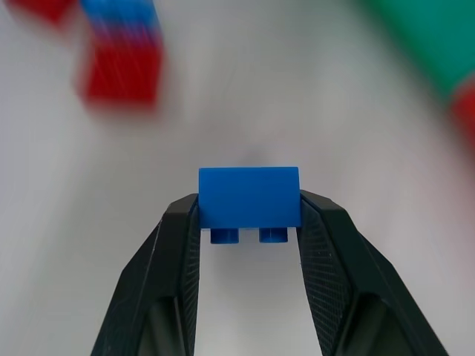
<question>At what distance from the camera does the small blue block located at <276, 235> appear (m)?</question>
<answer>Looks like 0.091 metres.</answer>
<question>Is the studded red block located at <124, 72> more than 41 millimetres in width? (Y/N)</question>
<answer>N</answer>
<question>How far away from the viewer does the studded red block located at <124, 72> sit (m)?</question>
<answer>Around 0.124 metres.</answer>
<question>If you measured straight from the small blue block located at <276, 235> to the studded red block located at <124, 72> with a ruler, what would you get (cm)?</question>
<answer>Somewhere around 9.3 centimetres.</answer>
